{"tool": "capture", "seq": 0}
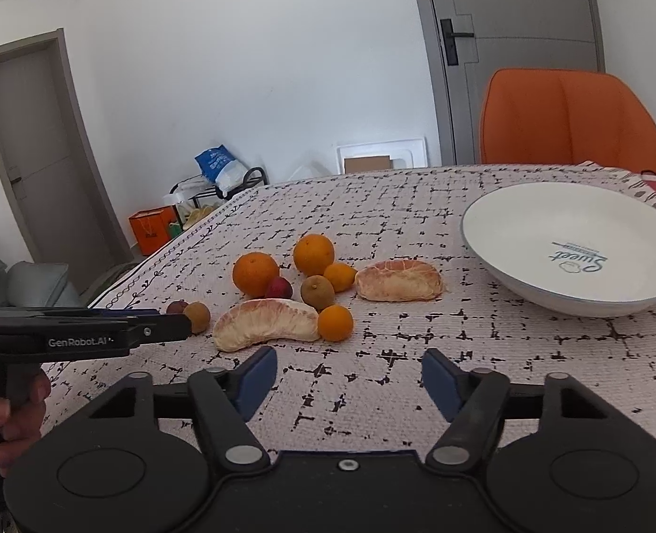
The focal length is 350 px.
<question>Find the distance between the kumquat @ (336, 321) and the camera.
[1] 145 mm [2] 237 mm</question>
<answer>2</answer>
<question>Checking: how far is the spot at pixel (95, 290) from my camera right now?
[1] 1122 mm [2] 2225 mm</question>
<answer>2</answer>
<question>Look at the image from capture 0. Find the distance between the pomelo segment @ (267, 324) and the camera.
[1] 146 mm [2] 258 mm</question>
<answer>2</answer>
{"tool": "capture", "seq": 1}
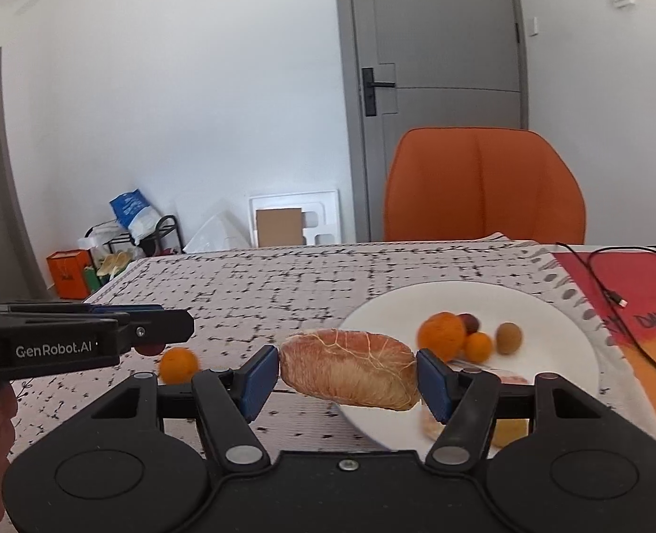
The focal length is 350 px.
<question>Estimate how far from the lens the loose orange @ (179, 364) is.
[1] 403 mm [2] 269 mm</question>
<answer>2</answer>
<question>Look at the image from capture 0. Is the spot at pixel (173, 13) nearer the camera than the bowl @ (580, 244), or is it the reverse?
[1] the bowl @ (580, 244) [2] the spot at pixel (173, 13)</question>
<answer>1</answer>
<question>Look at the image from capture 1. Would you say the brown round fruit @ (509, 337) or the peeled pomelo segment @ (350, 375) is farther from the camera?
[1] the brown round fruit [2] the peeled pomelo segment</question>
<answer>1</answer>
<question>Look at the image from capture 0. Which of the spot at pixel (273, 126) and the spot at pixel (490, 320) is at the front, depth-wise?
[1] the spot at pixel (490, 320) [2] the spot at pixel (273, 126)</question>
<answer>1</answer>
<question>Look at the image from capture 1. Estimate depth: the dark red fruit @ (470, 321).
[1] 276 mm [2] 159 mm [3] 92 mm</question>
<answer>1</answer>
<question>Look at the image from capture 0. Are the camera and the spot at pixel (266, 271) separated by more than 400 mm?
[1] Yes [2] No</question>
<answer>2</answer>
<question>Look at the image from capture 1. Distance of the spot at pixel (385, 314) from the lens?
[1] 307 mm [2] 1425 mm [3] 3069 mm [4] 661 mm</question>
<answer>1</answer>
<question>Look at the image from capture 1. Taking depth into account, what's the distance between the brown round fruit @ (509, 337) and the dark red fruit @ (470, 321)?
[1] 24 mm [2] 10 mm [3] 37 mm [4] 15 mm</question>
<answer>3</answer>
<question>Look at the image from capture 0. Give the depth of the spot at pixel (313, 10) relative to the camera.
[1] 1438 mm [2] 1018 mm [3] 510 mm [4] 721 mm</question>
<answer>1</answer>
